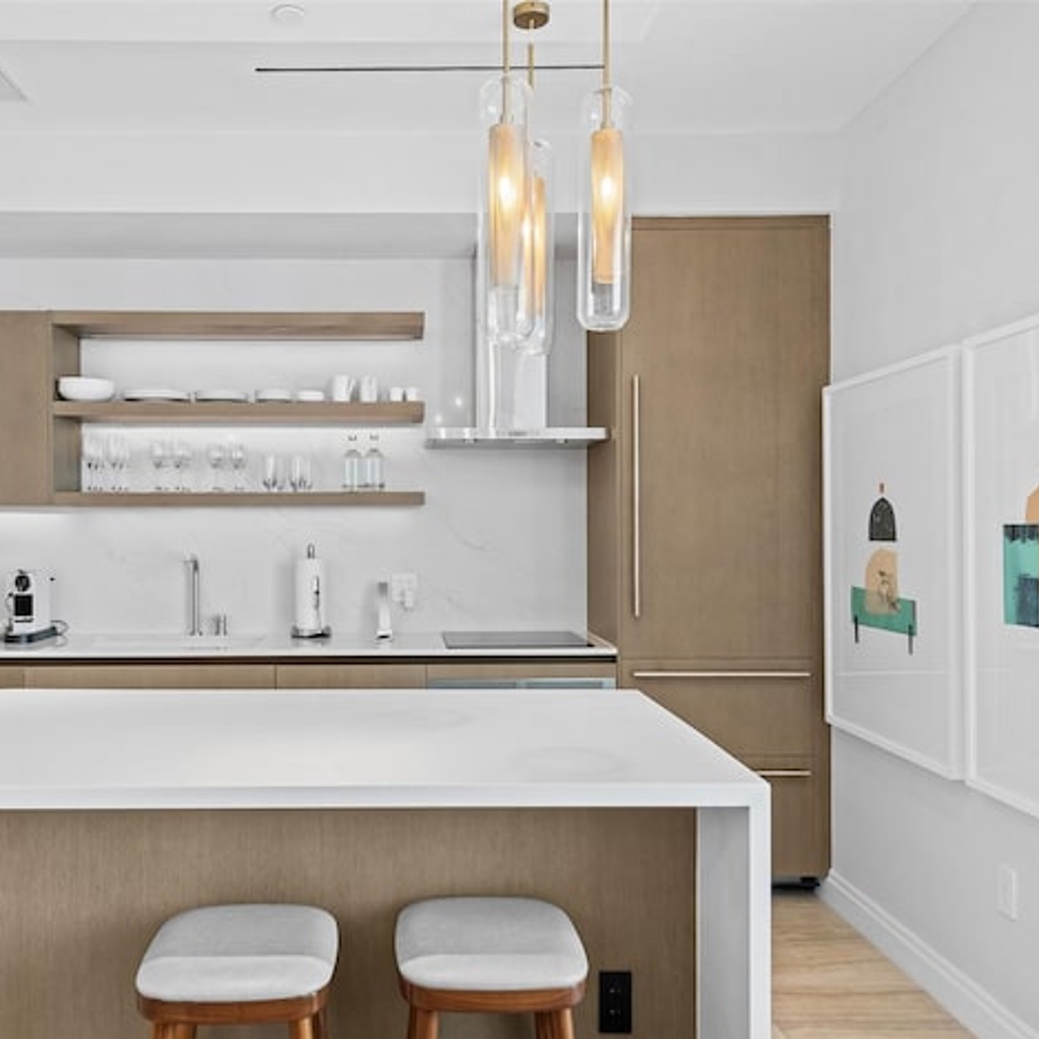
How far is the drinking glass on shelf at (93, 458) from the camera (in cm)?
442.2
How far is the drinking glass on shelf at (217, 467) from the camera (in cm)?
440.6
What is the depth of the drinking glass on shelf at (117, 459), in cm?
437.9
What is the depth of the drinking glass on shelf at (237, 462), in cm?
441.8
